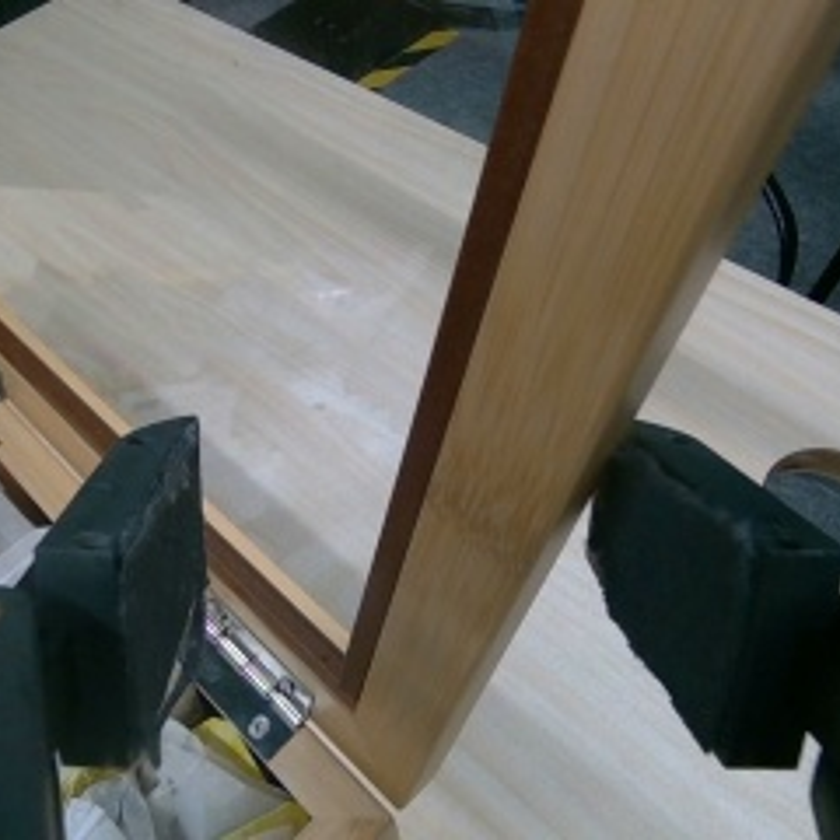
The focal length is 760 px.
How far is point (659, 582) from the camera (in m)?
0.082
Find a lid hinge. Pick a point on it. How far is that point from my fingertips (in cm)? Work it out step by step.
Where the fingertips would meet: at (391, 463), depth ~ 11.2 cm
Lid hinge: at (246, 684), depth ~ 17.9 cm
Ahead = object depth - fingertip depth = 17.9 - 11.2 = 6.7 cm
Right of the fingertips ~ -2.9 cm
Down from the fingertips ~ 5.6 cm
Distance = sqrt(ahead**2 + right**2 + down**2) = sqrt(6.7**2 + (-2.9)**2 + 5.6**2) = 9.2 cm
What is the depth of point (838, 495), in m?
0.275
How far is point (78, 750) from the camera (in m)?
0.072
